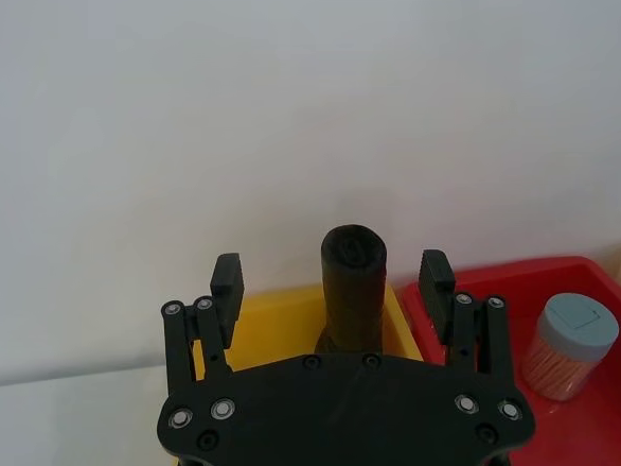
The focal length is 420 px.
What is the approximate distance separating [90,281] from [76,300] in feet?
0.100

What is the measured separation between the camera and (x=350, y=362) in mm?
120

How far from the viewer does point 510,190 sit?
0.345 m

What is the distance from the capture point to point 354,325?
28.2 centimetres

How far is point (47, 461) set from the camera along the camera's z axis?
360 millimetres

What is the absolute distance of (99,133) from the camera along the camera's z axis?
11.54 inches

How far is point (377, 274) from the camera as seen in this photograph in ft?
0.859

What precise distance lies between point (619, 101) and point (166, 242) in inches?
14.50

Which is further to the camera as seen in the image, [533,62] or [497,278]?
[497,278]

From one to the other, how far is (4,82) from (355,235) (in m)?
0.247

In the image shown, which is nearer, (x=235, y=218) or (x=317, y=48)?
(x=317, y=48)

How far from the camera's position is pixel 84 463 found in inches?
14.09

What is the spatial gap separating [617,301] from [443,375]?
35.6 centimetres

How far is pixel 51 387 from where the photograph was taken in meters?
0.419

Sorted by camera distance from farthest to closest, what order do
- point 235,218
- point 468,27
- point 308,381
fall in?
point 235,218
point 468,27
point 308,381

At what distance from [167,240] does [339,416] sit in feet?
0.941

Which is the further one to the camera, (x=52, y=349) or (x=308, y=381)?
(x=52, y=349)

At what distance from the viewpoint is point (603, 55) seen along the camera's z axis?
0.899ft

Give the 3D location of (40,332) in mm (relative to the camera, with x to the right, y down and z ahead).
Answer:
(-265, 98, 412)

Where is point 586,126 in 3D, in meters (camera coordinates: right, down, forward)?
(0.208, -0.080, 0.307)

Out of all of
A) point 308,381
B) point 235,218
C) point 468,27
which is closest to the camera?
point 308,381

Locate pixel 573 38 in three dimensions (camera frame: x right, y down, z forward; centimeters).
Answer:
(17.3, -12.8, 26.7)

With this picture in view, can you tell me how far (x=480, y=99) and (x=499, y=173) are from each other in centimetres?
7.0
